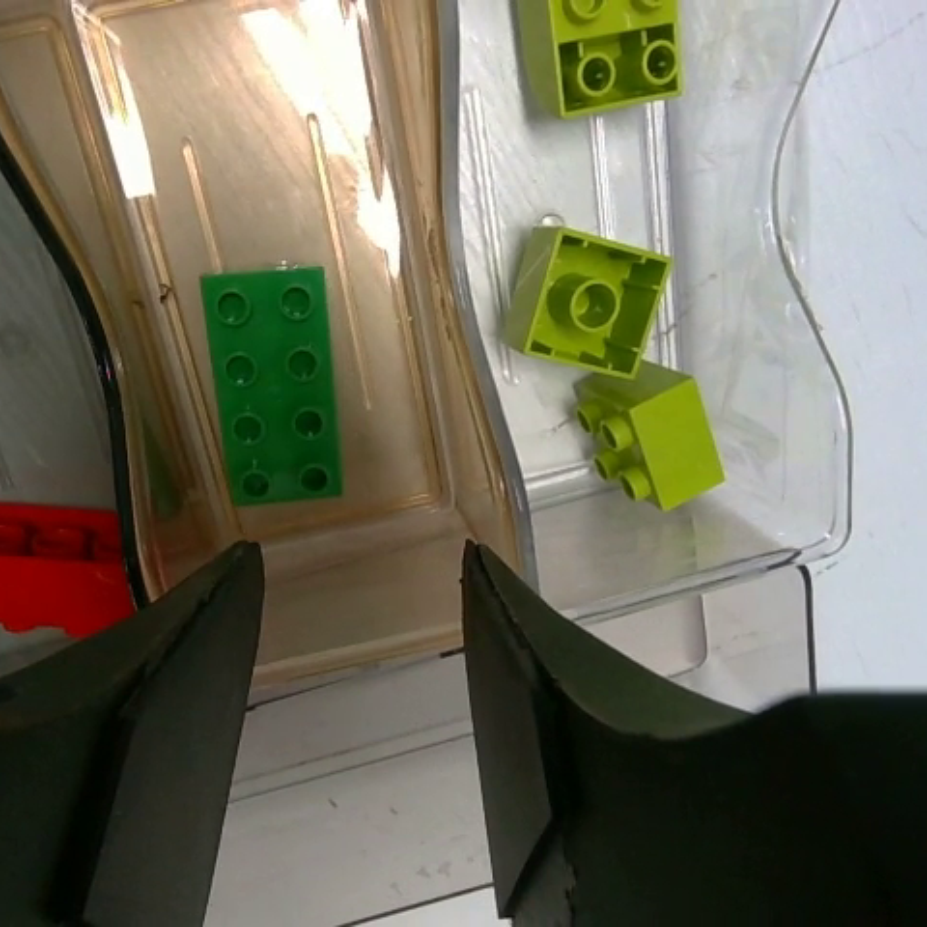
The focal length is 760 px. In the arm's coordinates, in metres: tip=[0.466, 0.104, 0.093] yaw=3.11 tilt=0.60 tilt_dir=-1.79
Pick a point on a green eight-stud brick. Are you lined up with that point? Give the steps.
Green eight-stud brick: at (275, 387)
Where the gripper would land, going straight down: (340, 466)
Offset right in the image: about -0.018 m
Offset up in the image: about 0.022 m
Image right, in the arm's axes = (cos(yaw), sin(yaw)) = (cos(3.11), sin(3.11)) = (-1.000, 0.032)
Image up, in the arm's axes = (-sin(yaw), cos(yaw)) = (-0.032, -1.000)
Move = offset right * image right + offset up * image up = -0.018 * (-1.000, 0.032) + 0.022 * (-0.032, -1.000) = (0.017, -0.023) m
Target = tip + move = (0.466, 0.104) + (0.017, -0.023) = (0.483, 0.081) m
Length of the move = sqrt(0.017^2 + (-0.023)^2) = 0.029 m
Lined up (within 0.02 m)? 0.029 >= 0.02, so no
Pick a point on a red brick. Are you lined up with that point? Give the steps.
Red brick: at (14, 562)
Where the gripper would land, going straight down: (340, 466)
Offset right in the image: about -0.083 m
Offset up in the image: about -0.017 m
Image right, in the arm's axes = (cos(yaw), sin(yaw)) = (cos(3.11), sin(3.11)) = (-1.000, 0.032)
Image up, in the arm's axes = (-sin(yaw), cos(yaw)) = (-0.032, -1.000)
Move = offset right * image right + offset up * image up = -0.083 * (-1.000, 0.032) + (-0.017) * (-0.032, -1.000) = (0.084, 0.014) m
Target = tip + move = (0.466, 0.104) + (0.084, 0.014) = (0.550, 0.118) m
Length of the move = sqrt(0.084^2 + 0.014^2) = 0.085 m
Lined up (within 0.02 m)? 0.085 >= 0.02, so no
